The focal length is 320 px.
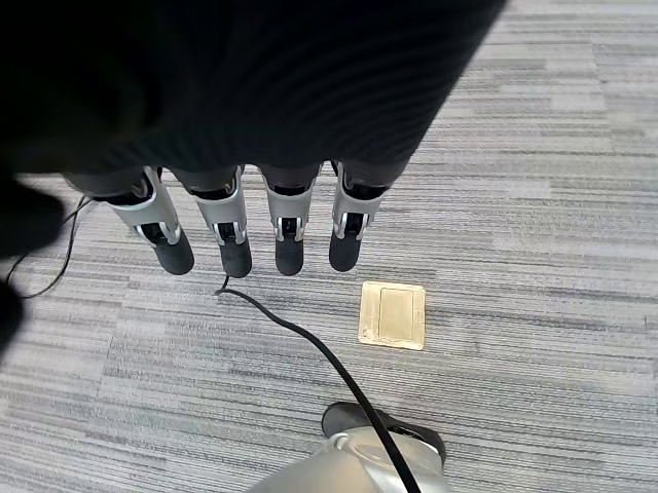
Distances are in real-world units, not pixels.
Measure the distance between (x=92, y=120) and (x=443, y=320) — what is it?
0.600 meters

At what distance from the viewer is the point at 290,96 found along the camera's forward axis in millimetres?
65

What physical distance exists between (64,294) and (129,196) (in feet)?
2.548

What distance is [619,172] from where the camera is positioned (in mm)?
607

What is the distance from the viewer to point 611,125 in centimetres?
63.2

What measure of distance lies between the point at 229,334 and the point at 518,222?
59.2 centimetres

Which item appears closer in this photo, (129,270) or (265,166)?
(265,166)

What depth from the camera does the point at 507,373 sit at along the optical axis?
0.539 meters

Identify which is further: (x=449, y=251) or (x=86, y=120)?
(x=449, y=251)

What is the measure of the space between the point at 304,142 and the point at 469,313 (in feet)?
1.899

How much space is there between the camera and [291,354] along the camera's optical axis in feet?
1.962

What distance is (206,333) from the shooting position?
641mm

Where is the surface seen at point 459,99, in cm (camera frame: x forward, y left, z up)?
(70.5, -31.5, 35.5)

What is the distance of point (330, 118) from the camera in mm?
71

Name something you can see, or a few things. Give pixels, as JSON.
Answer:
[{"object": "brass floor plate", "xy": [393, 316]}]

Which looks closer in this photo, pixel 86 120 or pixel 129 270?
pixel 86 120

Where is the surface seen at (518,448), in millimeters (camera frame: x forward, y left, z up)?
(508, -320, -291)

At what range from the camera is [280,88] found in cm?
6.3
